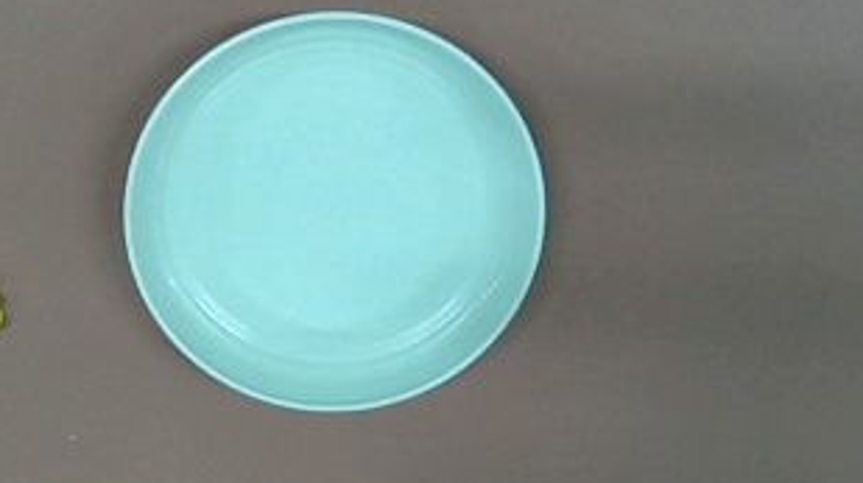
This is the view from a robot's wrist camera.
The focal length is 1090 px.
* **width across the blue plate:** 0.196 meters
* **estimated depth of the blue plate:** 0.526 meters
